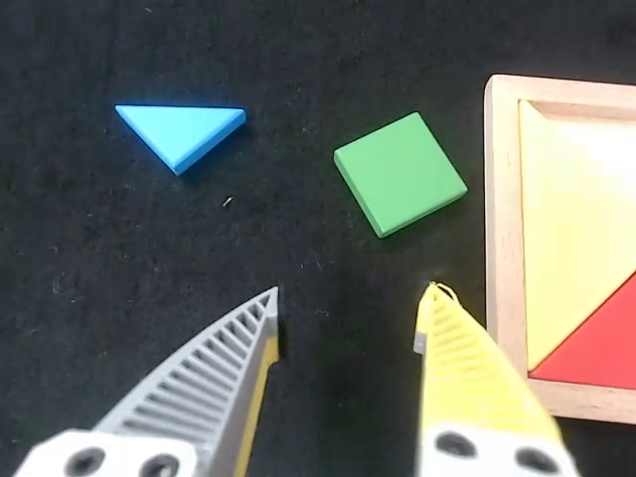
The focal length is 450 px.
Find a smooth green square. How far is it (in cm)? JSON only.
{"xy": [400, 172], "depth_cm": 15.9}
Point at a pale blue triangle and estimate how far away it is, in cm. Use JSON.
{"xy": [182, 131], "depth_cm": 16.3}
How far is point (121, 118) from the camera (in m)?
0.173
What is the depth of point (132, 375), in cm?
15.0
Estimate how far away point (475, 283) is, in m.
0.158
